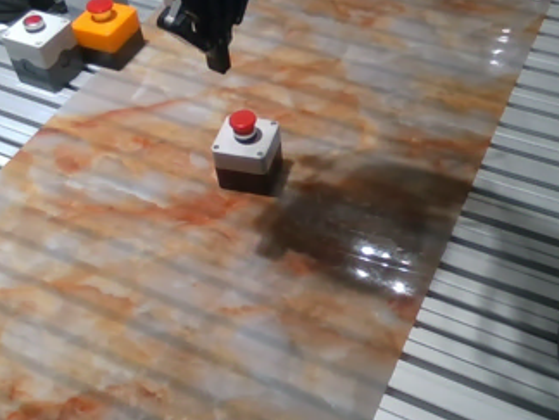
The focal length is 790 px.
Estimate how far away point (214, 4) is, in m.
0.760
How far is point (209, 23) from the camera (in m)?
0.776
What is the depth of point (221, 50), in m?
0.813
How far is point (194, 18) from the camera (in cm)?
78.5
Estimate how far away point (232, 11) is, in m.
0.789
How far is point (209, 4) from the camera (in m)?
0.756
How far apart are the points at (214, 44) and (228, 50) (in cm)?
2.9
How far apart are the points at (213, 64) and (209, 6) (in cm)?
7.5
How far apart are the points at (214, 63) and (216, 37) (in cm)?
3.3
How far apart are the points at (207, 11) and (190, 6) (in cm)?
2.3
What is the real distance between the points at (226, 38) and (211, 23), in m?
0.041
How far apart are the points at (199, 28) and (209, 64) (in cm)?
4.2
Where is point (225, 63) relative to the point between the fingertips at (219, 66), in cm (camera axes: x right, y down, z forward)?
0.6, -0.3, -0.3
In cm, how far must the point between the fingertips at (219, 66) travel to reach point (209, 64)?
1.8
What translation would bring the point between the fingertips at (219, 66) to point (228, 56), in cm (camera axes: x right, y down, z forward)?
1.1, -0.8, -1.4
